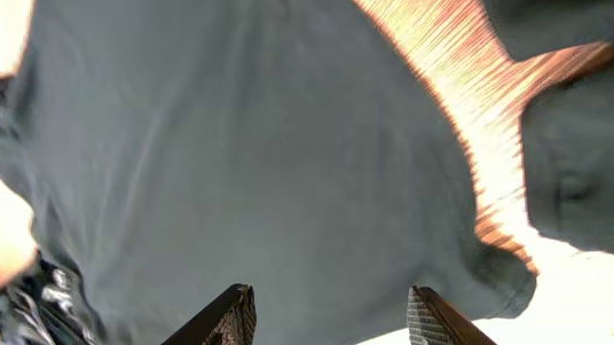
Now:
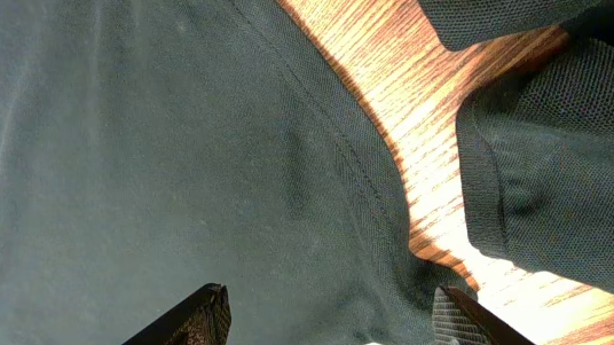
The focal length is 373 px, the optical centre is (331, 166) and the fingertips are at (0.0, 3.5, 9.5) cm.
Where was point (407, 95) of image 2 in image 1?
[479, 100]
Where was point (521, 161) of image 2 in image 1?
[577, 155]
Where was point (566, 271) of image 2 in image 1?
out of view
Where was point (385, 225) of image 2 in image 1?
[455, 210]
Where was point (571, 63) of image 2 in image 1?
out of view
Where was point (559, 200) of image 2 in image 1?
[612, 187]
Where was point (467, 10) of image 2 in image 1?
[528, 32]
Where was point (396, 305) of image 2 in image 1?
[461, 279]
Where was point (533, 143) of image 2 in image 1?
[587, 140]
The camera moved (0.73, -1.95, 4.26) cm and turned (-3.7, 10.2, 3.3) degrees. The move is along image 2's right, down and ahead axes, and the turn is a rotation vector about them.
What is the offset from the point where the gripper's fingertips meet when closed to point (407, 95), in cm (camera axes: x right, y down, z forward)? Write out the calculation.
Same point in image 1: (479, 100)
Lens distortion: small, but the point shifts too little to triangulate reliably
Depth ≈ 14.8 cm
Right of the camera = (x − centre x) × depth ÷ focal length = (407 − 331) × 14.8 ÷ 373 = 3.0 cm
Down from the camera = (y − centre y) × depth ÷ focal length = (95 − 166) × 14.8 ÷ 373 = -2.8 cm
Offset = (right, down, depth) − fingertips = (3.0, -2.8, 14.8) − (0.0, 3.5, 9.5) = (3.0, -6.3, 5.3) cm
Would the fingertips close on that exact spot? no
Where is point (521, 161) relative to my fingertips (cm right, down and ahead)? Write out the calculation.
Same point in image 1: (577, 155)
Lens distortion: small
Corrected for the turn = (577, 155) rotated by (3.7, -10.2, -3.3) degrees = (490, 122)
Shift in y = 122 − 161 = -39 px
Pixels from centre = 122 − 166 = -44 px
Depth = (focal length × move down − pixels from centre × move ahead) ÷ shift = (373 × (-1.95) − (-44) × 4.26) ÷ (-39) = (-727.35 − (-187.44)) ÷ (-39) = -539.91 ÷ (-39) = 13.8 cm
Right of the camera = (x − centre x) × depth ÷ focal length = (521 − 331) × 13.8 ÷ 373 = 7.0 cm
Down from the camera = (y − centre y) × depth ÷ focal length = (161 − 166) × 13.8 ÷ 373 = -0.2 cm
Offset = (right, down, depth) − fingertips = (7.0, -0.2, 13.8) − (0.0, 3.5, 9.5) = (7.0, -3.7, 4.3) cm
Would the fingertips close on that exact spot? no
